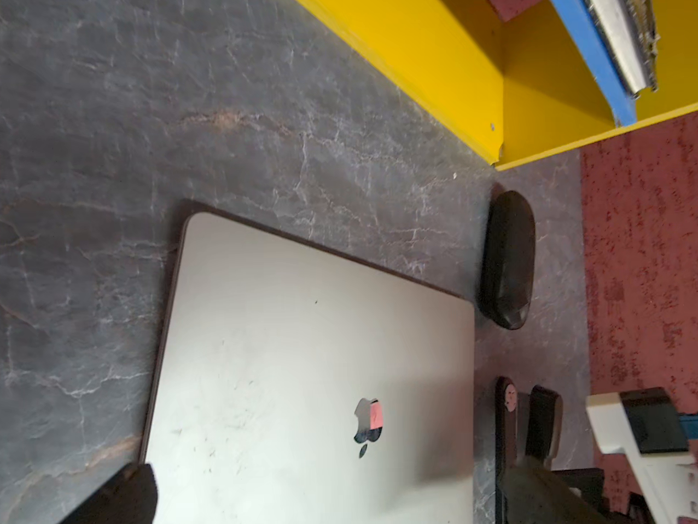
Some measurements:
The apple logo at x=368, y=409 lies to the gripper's right.
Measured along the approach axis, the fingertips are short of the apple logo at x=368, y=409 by 0.139 m.
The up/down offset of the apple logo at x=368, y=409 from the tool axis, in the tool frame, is 0.123 m down.
